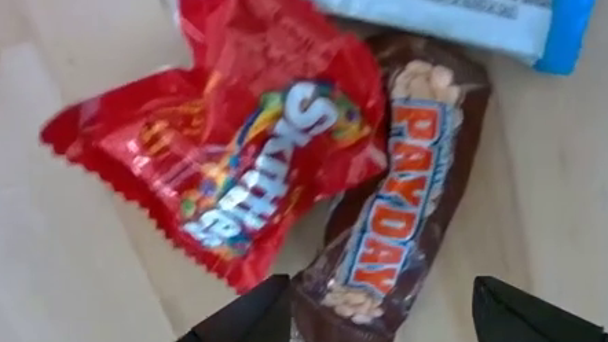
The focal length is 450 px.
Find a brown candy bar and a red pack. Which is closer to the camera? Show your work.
Brown candy bar: pixel (356, 287), depth ≈ 13.0 cm
Red pack: pixel (224, 142), depth ≈ 10.5 cm
Depths: 10.5 < 13.0
Closer: red pack
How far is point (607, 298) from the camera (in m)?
0.18
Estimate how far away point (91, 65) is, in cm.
11.6
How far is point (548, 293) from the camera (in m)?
0.17
